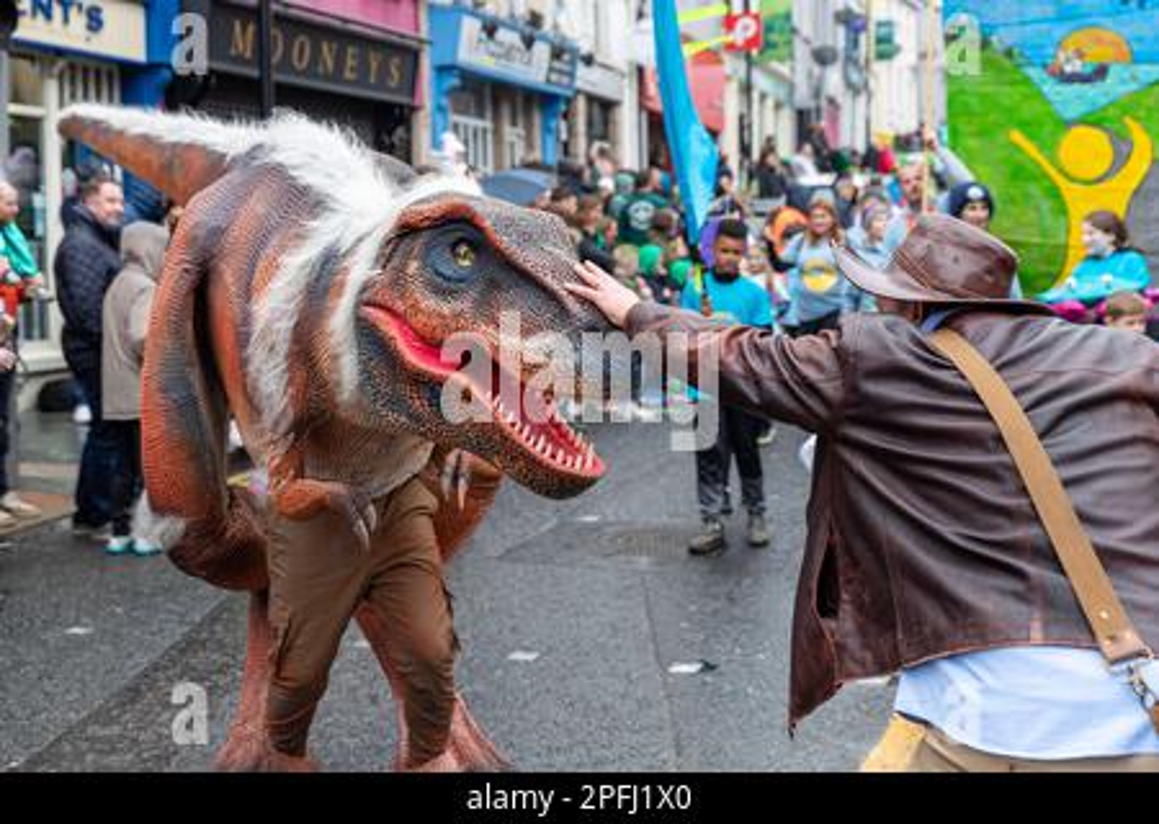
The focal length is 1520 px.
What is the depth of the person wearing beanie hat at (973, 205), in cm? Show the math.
Opposite edges: (975, 180), (975, 226)
Actual size ≈ 25.0 cm
Apparent size = 226 - 180 = 46 px
Depth = focal length * actual size / apparent size = 1520 * 25.0 / 46 = 826.1 cm
